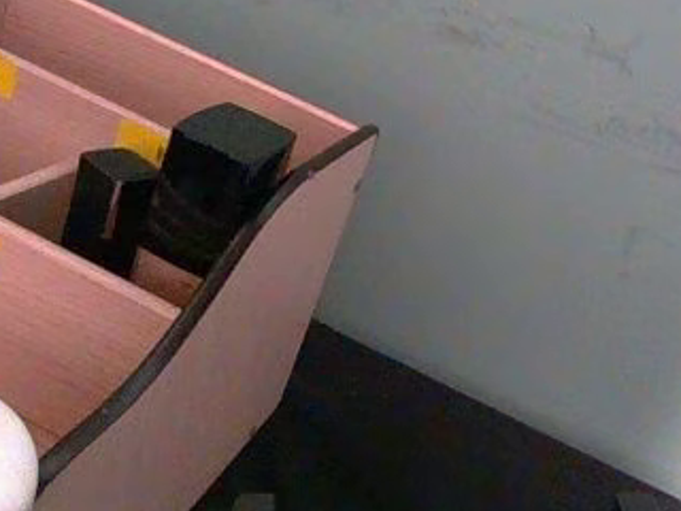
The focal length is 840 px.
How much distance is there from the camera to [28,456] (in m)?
0.12

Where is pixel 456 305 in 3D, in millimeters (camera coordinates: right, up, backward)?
(61, -26, -436)

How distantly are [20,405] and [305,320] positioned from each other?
12.0 cm

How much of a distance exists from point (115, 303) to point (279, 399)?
5.95 inches

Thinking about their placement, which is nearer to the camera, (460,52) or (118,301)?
(118,301)

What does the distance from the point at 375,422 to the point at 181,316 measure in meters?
0.19

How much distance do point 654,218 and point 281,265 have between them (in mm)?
198

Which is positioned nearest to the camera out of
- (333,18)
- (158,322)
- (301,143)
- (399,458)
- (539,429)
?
(158,322)

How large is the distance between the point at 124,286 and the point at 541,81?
228 mm

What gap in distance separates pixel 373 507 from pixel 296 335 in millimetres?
77

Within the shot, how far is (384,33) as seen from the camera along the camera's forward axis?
0.40 meters

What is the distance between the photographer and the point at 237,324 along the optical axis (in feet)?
0.86

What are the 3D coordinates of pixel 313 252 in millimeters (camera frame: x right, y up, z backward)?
(-9, 1, -311)

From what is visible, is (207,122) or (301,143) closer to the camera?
(207,122)

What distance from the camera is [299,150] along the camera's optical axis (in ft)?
1.06

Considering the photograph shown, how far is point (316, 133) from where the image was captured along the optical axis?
319 mm

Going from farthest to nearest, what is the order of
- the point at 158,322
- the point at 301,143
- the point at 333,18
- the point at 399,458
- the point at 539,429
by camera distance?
the point at 539,429
the point at 333,18
the point at 399,458
the point at 301,143
the point at 158,322

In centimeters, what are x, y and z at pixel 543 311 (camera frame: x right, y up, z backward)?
(10.4, -2.9, -42.0)

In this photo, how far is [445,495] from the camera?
362mm

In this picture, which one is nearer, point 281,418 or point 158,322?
point 158,322

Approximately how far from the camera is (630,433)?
42.7 cm

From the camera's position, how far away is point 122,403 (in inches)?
8.04

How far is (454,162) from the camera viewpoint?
1.343 ft
